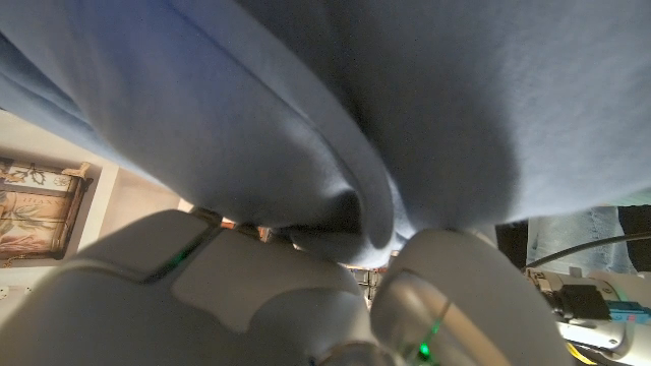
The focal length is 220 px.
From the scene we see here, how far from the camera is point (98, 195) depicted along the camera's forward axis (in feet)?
1.131

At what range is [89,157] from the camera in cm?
33.3

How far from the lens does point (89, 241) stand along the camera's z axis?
1.117 ft

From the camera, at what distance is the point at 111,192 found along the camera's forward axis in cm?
35.5

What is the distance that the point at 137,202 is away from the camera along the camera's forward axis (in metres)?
0.379

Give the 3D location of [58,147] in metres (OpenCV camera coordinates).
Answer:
(-0.358, -0.052, 0.308)

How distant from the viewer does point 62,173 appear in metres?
0.314

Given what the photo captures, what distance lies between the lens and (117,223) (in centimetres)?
36.3

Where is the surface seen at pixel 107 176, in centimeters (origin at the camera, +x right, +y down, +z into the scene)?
(-33.1, -1.8, 35.0)

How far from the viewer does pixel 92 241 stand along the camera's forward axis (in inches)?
13.49

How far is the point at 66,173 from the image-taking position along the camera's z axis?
12.49 inches

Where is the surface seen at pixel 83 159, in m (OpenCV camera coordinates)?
(-0.345, -0.040, 0.329)
